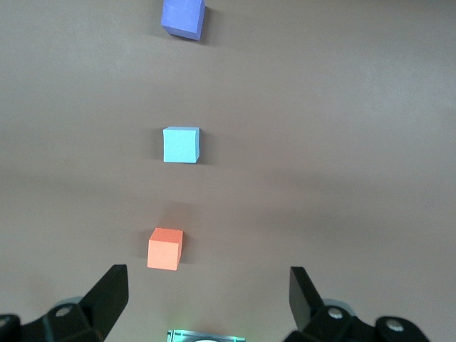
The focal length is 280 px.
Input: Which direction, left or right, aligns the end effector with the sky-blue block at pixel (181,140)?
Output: Left
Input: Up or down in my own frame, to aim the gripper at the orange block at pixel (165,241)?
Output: Down
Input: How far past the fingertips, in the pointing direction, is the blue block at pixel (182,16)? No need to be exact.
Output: About 316 mm
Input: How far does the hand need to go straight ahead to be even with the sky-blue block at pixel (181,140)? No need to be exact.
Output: About 341 mm
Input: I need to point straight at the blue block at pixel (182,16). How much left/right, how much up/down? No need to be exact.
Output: 63 mm left; 279 mm up
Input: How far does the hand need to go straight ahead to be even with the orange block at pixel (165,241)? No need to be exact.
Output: About 379 mm
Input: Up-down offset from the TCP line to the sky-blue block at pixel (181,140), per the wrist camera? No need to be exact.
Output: 77 mm up
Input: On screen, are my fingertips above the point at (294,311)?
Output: Yes
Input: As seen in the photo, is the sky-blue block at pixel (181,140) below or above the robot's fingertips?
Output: Above
